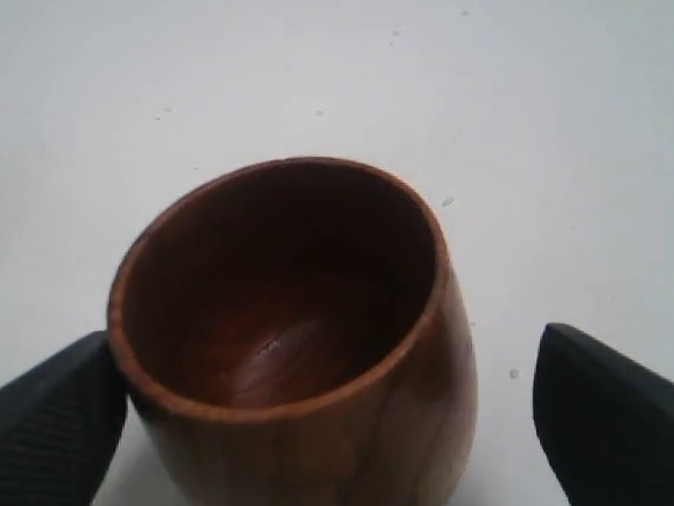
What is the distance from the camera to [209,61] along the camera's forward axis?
0.351 m

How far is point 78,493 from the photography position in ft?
0.300

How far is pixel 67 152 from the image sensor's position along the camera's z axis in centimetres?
30.3

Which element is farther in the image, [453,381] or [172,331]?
[172,331]

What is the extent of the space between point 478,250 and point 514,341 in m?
0.041

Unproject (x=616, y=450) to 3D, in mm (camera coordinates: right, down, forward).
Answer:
(41, 29, 89)

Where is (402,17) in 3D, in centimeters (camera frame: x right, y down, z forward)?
(3.9, -14.1, 35.0)

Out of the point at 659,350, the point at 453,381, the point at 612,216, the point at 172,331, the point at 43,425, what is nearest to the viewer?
the point at 43,425

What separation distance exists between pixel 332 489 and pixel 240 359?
2.15 inches

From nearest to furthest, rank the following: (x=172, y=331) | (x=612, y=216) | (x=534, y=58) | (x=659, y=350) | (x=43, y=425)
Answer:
(x=43, y=425) → (x=172, y=331) → (x=659, y=350) → (x=612, y=216) → (x=534, y=58)

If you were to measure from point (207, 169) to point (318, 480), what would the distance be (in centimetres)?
20.1

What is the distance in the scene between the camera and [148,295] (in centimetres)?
12.3

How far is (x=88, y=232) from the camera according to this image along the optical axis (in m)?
0.255

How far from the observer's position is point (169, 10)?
0.413m

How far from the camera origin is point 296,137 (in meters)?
0.284

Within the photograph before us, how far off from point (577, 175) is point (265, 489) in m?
0.189

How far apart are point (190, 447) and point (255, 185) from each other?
0.201ft

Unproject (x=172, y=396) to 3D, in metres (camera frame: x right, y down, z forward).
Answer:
(-0.027, 0.024, 0.098)

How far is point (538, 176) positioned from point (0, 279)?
226mm

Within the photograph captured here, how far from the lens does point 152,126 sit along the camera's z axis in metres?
0.309

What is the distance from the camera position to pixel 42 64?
15.09 inches

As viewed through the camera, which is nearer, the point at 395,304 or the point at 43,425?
the point at 43,425

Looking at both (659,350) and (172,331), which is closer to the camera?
(172,331)
